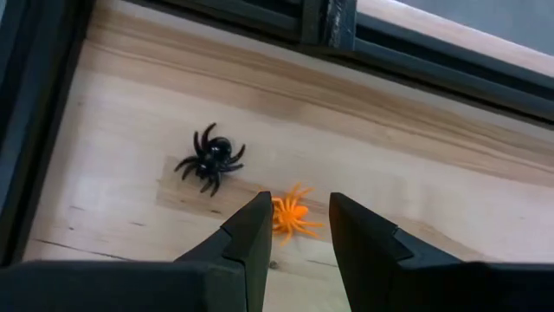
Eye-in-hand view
What's the distance between the little orange spider @ (293, 213) and the black spider @ (209, 160)? Tell me briefly. -> approx 0.049 metres
What's the distance from my viewpoint to the little orange spider @ (293, 213)? Answer in a sentence. -> It's 0.142 metres away.
Tell me how far into the scene the black spider @ (209, 160) sits, measured from the camera. Tell me briefly. -> About 0.135 metres.
Estimate the camera's range to pixel (16, 259). Answer in a sentence. -> Its depth is about 0.121 metres.
How far away does pixel (115, 15) sit from the point where this was shot? Answer in a sentence. -> Its depth is about 0.128 metres.
What distance separates pixel (212, 298) from pixel (422, 117)? Tell me briefly. -> Straight line: 0.153 metres.
Estimate depth: pixel (422, 117). Tell me briefly. -> Looks like 0.154 metres.
